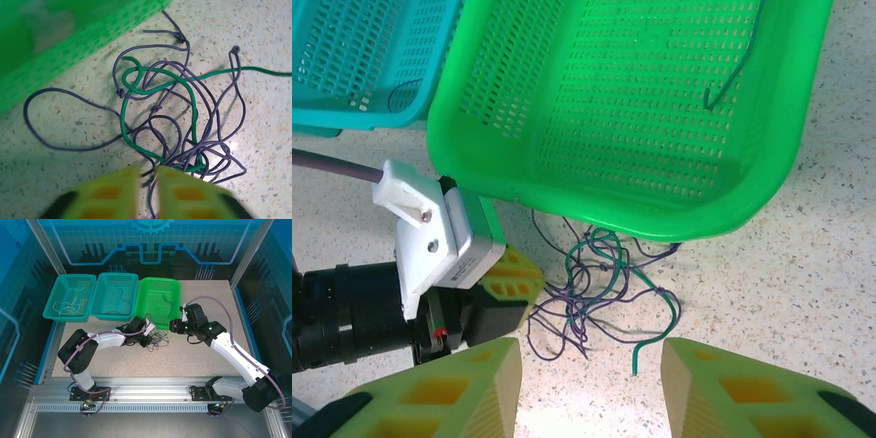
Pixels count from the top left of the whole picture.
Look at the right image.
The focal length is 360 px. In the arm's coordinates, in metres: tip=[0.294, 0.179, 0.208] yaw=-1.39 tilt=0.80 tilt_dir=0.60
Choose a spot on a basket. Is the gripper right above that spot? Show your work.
Basket: pixel (675, 223)
Spot straight below the gripper: (693, 328)
Gap right in the image ≈ 0.008 m (measured parallel to the ground, though from here the point appears left of the landing spot)
Gap up in the image ≈ 0.056 m
Image right, in the arm's axes = (cos(yaw), sin(yaw)) = (cos(-1.39), sin(-1.39)) = (0.180, -0.984)
Image up, in the arm's axes = (-sin(yaw), cos(yaw)) = (0.984, 0.180)
Move = gap right · image right + gap up · image up = 0.008 · (0.180, -0.984) + 0.056 · (0.984, 0.180) = (0.057, 0.002) m
Target = tip + move = (0.294, 0.179) + (0.057, 0.002) = (0.351, 0.181) m
Distance to move = √(0.057² + 0.002²) = 0.057 m
Lined up (within 0.02 m)? 0.057 ≥ 0.02, so no
